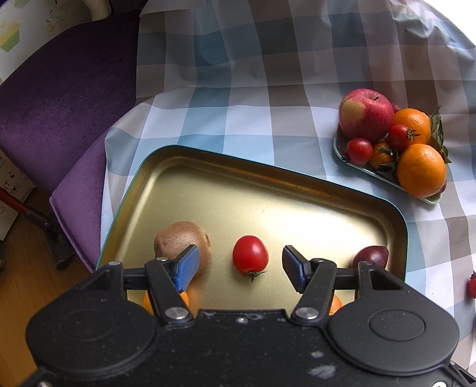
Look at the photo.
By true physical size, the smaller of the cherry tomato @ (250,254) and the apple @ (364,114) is the cherry tomato.
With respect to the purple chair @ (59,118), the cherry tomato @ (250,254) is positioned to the right in the frame.
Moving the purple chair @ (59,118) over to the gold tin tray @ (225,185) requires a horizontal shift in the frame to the right.
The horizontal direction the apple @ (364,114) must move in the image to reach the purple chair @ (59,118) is left.
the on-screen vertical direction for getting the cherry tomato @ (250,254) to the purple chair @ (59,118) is up
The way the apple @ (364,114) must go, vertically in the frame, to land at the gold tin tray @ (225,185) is down.
